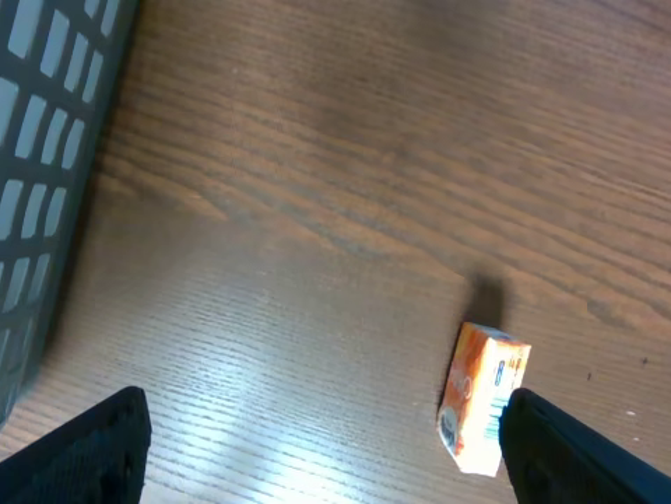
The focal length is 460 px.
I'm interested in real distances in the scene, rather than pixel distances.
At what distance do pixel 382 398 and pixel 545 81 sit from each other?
23.0 cm

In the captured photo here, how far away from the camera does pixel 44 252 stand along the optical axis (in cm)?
23.8

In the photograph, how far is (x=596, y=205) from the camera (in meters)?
0.299

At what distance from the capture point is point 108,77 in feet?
0.867

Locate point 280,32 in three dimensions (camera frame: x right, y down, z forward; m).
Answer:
(-0.035, -0.139, 0.286)

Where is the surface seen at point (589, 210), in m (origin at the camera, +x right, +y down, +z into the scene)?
(0.165, -0.027, 0.299)

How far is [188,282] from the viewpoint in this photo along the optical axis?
0.946 ft

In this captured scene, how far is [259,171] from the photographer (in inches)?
11.35

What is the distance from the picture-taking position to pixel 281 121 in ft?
0.945

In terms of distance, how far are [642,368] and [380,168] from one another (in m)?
0.218

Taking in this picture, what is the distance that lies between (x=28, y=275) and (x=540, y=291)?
0.300m

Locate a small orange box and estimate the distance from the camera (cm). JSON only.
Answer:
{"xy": [484, 396], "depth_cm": 24.6}

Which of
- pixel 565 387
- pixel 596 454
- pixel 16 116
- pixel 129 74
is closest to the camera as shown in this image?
pixel 596 454

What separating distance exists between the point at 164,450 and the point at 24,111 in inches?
8.58

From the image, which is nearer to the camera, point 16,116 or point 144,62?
point 16,116

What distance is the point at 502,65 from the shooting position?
0.294 m

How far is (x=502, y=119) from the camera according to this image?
0.295 m

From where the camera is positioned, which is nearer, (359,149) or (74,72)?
(74,72)
